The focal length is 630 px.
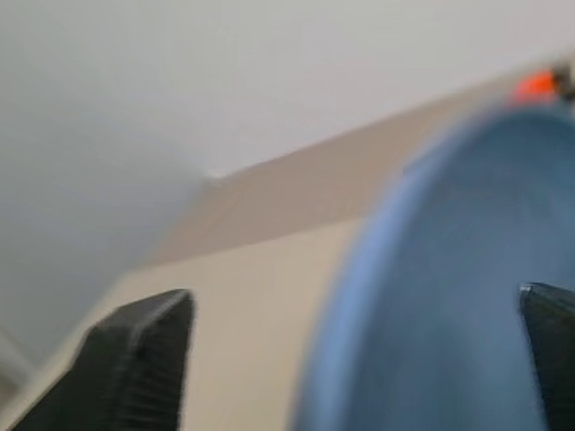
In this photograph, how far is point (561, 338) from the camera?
3.41 inches

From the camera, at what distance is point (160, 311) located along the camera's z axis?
0.275 feet

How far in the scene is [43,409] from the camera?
2.60 inches

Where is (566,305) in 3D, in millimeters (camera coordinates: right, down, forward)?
(39, 13, 87)

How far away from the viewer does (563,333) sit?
0.086 meters

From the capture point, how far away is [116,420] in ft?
0.213

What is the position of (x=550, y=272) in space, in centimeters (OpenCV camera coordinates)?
(7.2, 1.6, 17.0)

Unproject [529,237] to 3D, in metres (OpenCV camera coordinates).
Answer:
(0.064, 0.006, 0.163)

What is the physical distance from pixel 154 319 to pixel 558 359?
0.057m

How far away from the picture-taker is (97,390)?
68mm

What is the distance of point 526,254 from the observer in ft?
0.529

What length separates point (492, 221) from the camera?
0.147m

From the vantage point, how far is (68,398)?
0.067m
